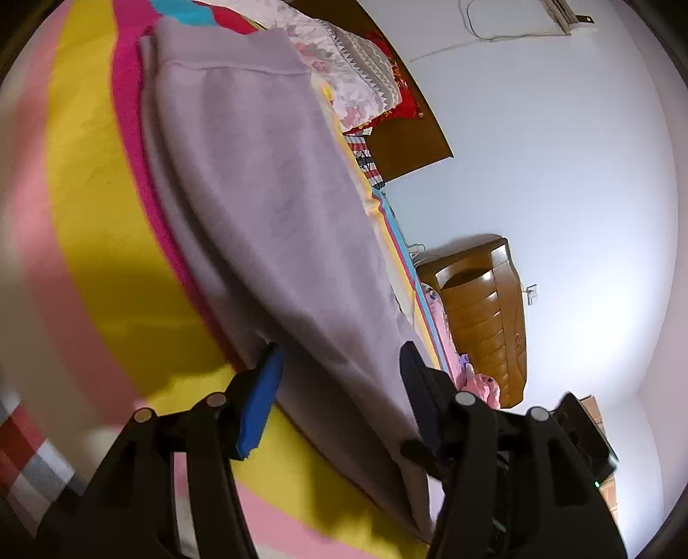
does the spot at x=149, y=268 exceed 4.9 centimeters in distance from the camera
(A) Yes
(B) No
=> A
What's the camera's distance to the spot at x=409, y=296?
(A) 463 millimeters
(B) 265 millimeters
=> A
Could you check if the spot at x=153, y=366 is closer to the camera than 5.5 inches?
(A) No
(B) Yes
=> B
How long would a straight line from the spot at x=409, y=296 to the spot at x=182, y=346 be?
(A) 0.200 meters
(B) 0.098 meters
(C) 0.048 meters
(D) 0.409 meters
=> D
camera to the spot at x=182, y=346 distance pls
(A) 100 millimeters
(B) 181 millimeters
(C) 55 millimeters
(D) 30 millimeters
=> A
